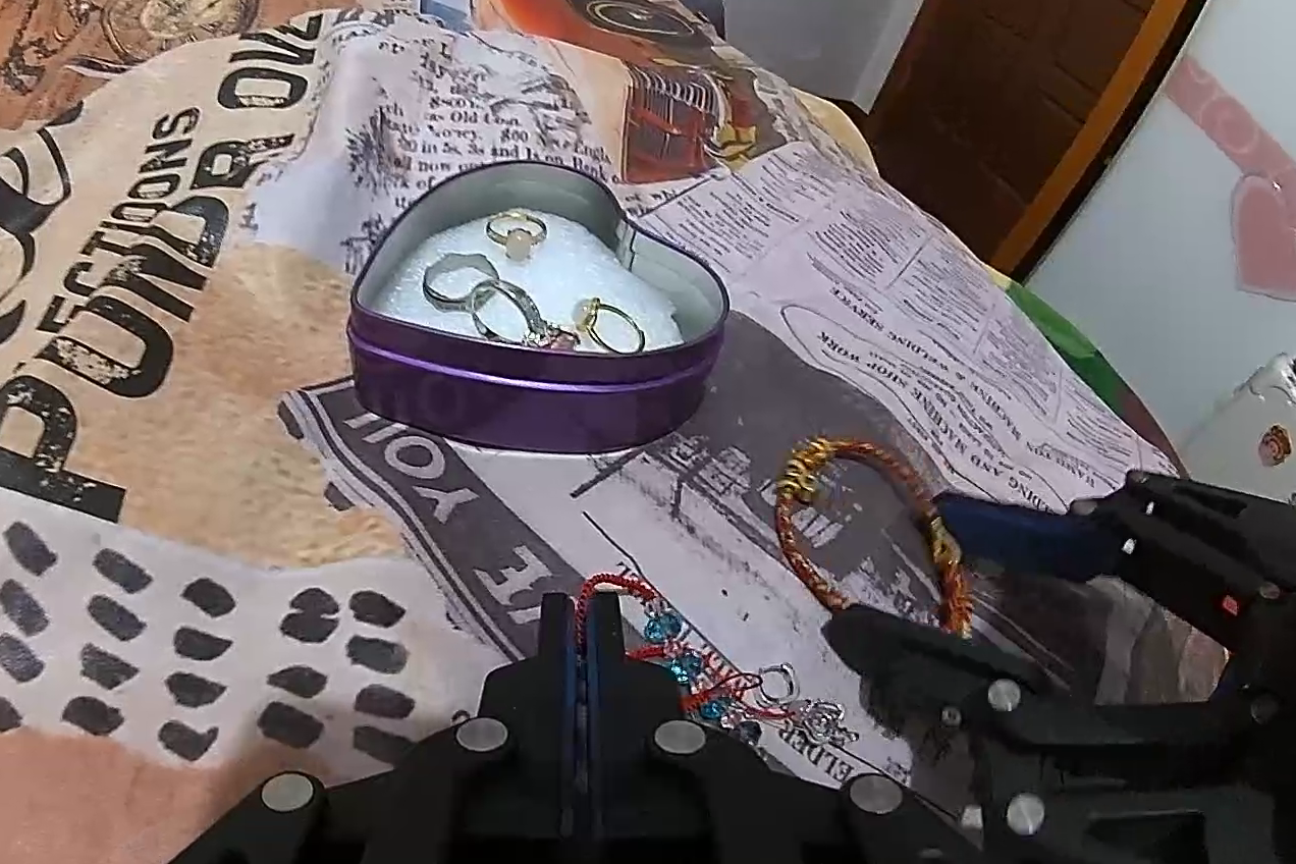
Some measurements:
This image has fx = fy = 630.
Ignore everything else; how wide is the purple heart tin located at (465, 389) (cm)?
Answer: about 9.5 cm
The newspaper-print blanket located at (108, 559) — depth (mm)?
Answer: about 93 mm
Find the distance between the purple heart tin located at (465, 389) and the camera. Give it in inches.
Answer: about 5.9 in
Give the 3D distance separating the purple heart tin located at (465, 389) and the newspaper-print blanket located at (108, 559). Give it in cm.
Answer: about 9.1 cm
